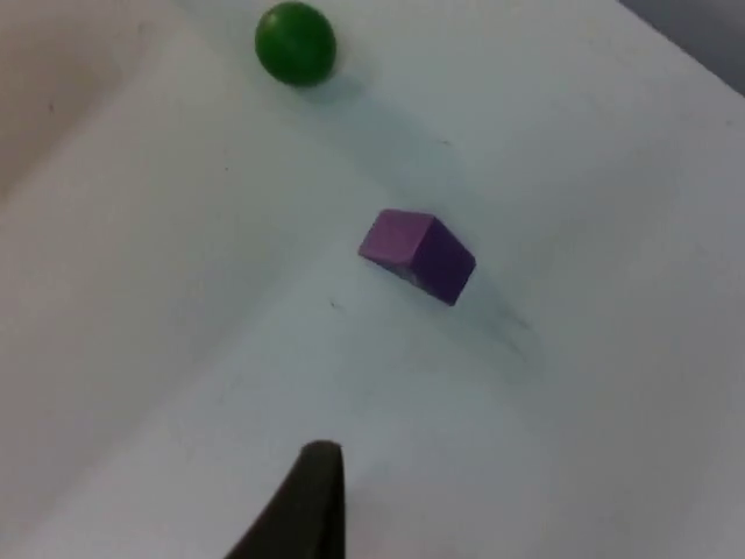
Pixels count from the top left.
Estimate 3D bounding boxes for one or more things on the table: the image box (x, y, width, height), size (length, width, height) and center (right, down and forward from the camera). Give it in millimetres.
purple block: [359, 210, 117, 96]; [59, 34, 33]; [24, -13, 373] mm

